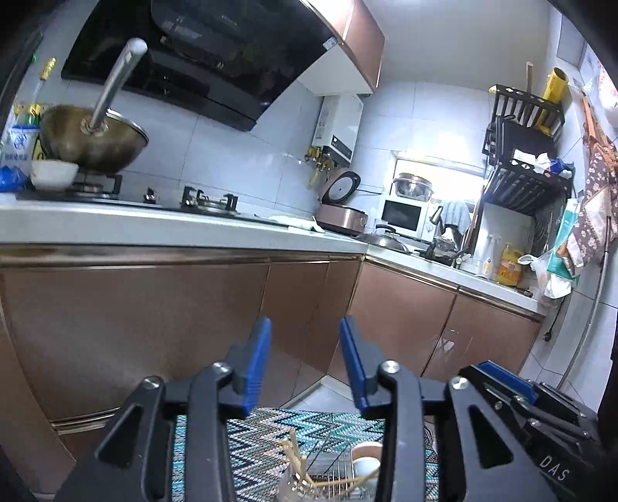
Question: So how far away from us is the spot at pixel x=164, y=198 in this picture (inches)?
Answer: 31.1 in

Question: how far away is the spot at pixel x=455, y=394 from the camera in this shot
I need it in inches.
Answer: 2.3 in

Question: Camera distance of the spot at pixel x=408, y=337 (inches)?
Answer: 36.5 in

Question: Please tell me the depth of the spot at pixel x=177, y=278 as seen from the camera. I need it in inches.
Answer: 14.4 in

